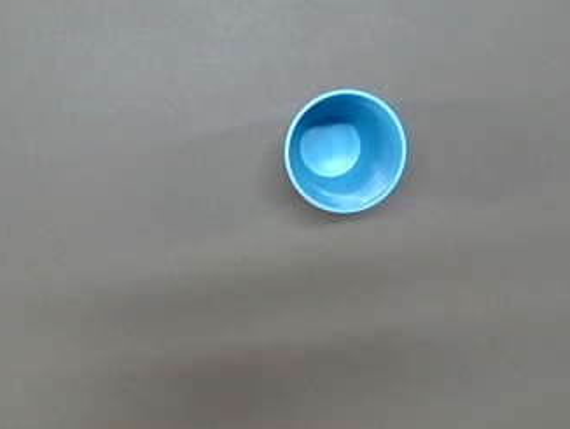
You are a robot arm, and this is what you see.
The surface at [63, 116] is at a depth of 0.536 m.
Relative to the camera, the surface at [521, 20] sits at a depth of 0.539 m.
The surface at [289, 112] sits 0.542 m from the camera.
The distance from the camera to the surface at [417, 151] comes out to 0.551 m.
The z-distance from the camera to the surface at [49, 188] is 0.543 m.
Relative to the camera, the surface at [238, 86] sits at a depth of 0.538 m.
